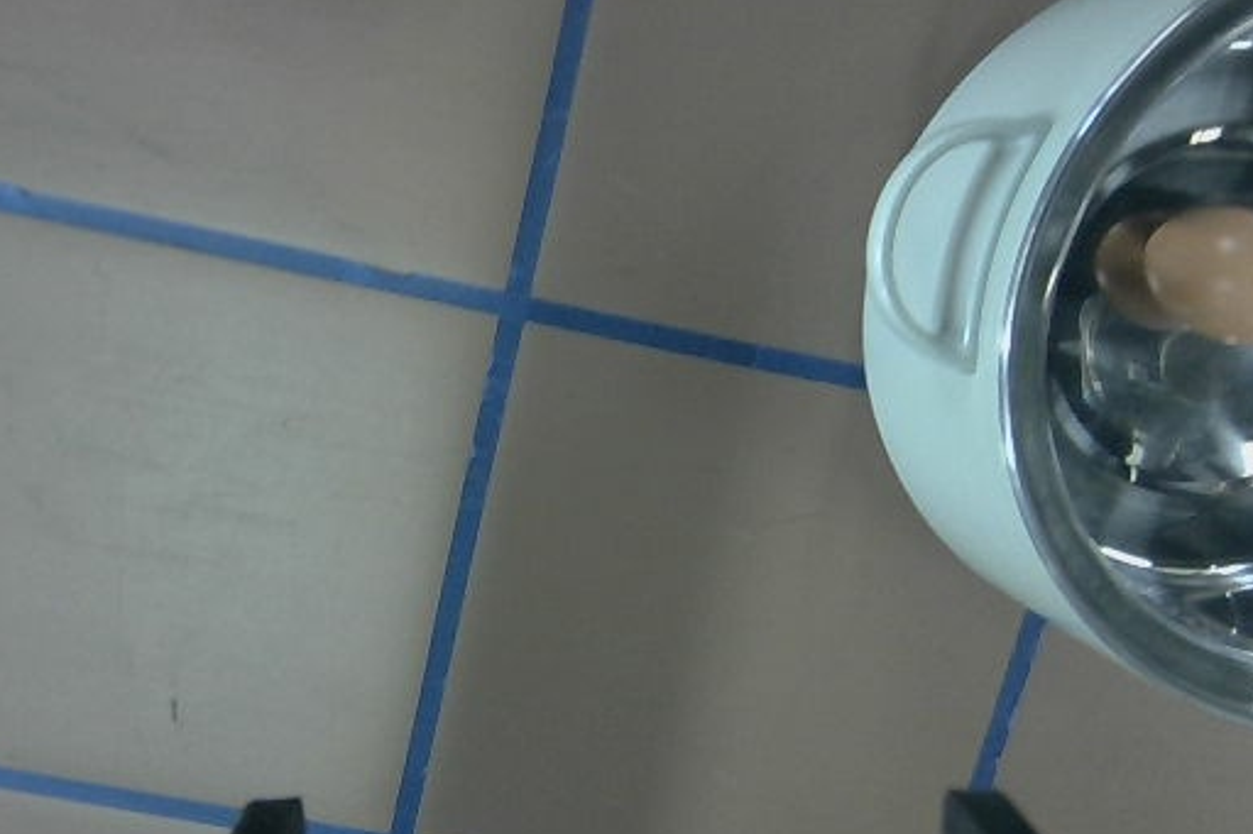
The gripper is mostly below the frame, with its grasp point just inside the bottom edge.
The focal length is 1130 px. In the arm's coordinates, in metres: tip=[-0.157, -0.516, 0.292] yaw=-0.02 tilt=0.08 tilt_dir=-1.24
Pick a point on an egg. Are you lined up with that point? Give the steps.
Egg: at (1219, 265)
Spot straight below the gripper: (538, 432)
Offset right in the image ≈ 0.223 m
Offset up in the image ≈ 0.067 m
Image right, in the arm's axes = (cos(yaw), sin(yaw)) = (cos(-0.02), sin(-0.02)) = (1.000, -0.020)
Image up, in the arm's axes = (-sin(yaw), cos(yaw)) = (0.020, 1.000)
Move = offset right × image right + offset up × image up = 0.223 × (1.000, -0.020) + 0.067 × (0.020, 1.000) = (0.224, 0.063) m
Target = tip + move = (-0.157, -0.516) + (0.224, 0.063) = (0.067, -0.453) m
Distance to move = √(0.224² + 0.063²) = 0.233 m
Lined up (within 0.02 m)? 0.233 ≥ 0.02, so no
